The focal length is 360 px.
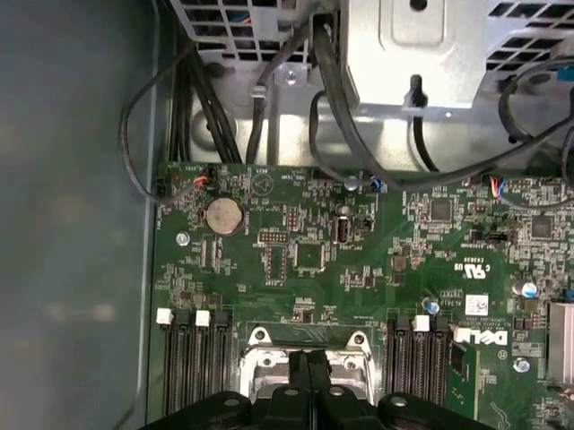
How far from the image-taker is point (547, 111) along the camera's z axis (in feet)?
0.711

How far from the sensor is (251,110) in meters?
0.222

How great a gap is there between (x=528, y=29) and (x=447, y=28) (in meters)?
0.076

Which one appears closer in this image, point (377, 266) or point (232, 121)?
point (377, 266)

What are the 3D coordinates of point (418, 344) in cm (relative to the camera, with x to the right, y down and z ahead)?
(7.4, 7.0, 19.6)

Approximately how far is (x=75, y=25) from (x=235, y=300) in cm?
14.6

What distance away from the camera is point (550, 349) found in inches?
7.76

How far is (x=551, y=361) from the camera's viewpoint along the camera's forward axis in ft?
0.647

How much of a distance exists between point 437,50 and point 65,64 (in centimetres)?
12.9

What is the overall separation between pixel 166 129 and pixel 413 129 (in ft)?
0.489

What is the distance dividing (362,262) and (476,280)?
66 mm

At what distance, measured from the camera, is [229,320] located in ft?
0.625

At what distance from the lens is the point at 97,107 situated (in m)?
0.144

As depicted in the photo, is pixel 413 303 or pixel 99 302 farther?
pixel 413 303

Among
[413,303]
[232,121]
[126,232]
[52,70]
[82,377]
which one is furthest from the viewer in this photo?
[232,121]

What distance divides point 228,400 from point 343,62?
4.61 inches

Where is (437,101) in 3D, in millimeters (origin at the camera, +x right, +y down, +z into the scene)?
(52, -40, 122)

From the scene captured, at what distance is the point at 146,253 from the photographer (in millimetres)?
196

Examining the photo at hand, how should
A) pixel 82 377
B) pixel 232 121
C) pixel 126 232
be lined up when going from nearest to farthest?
pixel 82 377 → pixel 126 232 → pixel 232 121

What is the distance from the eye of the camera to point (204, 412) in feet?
0.314

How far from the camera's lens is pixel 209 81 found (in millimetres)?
212

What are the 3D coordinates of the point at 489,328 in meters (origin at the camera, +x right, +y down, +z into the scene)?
(0.116, 0.062, 0.201)
